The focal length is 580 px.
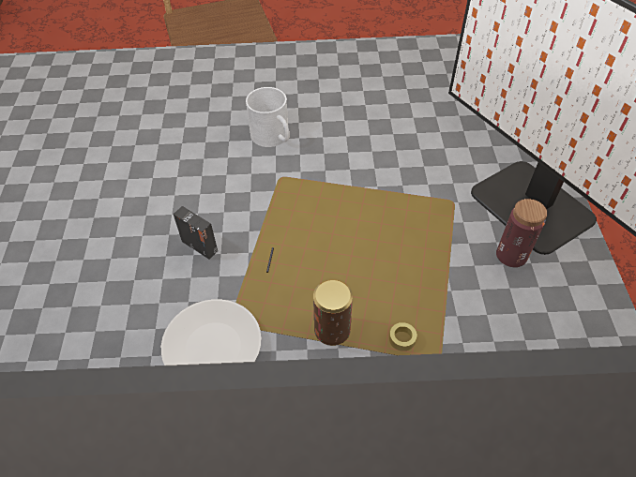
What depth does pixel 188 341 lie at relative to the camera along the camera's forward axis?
1.043 m

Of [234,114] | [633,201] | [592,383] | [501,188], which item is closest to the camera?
[592,383]

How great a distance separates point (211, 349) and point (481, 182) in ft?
2.227

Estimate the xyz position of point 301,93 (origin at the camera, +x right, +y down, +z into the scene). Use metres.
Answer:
(-0.042, -0.372, 1.488)

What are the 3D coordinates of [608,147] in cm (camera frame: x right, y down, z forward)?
(49.7, -15.6, 100.4)

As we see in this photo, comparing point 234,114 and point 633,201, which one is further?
point 234,114

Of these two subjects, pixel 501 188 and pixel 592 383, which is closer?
pixel 592 383

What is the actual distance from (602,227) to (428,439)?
2210 millimetres

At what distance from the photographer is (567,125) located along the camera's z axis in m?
1.055

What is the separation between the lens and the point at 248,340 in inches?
40.79

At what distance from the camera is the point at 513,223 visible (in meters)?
1.059

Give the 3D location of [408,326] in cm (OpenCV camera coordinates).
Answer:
(16.2, 15.9, 104.1)

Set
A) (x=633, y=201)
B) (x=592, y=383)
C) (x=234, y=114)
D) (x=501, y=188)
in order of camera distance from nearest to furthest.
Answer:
(x=592, y=383), (x=633, y=201), (x=501, y=188), (x=234, y=114)

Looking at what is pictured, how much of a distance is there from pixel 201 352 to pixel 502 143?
0.836 meters

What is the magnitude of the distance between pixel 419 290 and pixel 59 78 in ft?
3.670

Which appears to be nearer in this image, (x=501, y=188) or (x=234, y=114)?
(x=501, y=188)

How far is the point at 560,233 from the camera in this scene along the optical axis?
3.875 feet

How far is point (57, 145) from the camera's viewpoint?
1.379 m

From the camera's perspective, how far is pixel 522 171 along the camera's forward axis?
129.2 centimetres

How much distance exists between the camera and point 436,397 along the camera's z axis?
1.379 ft

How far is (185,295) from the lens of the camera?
3.644 ft

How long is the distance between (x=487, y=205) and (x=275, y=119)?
50.1 cm

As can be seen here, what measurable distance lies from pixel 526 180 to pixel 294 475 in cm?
93.2
